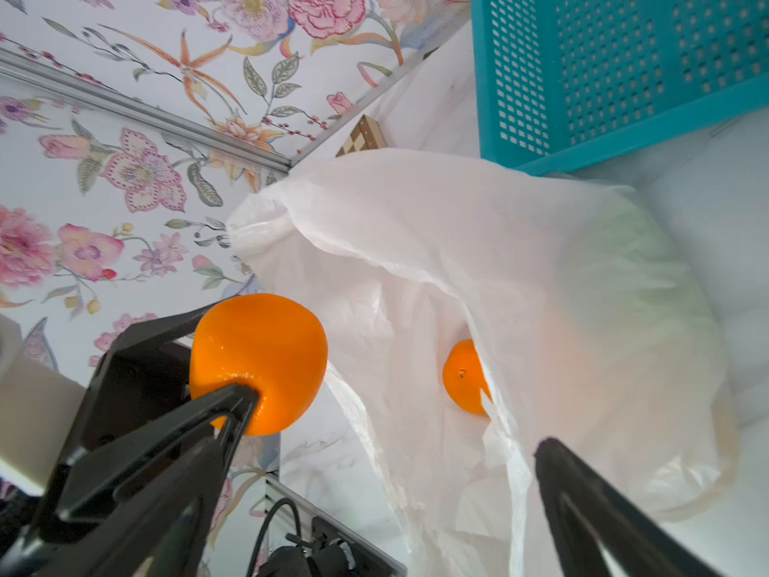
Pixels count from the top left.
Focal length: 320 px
1. Left or right: which way must the jaws travel to line up with the teal basket at x=605, y=77?
right
2. The teal basket at x=605, y=77 — depth, in millimeters? Roughly is fine.
323 mm
3. Need the vertical delta between the gripper's pointing axis and the teal basket at x=605, y=77 in tool coordinates. Report lengths in millimeters. Roughly is fine.
up 106 mm
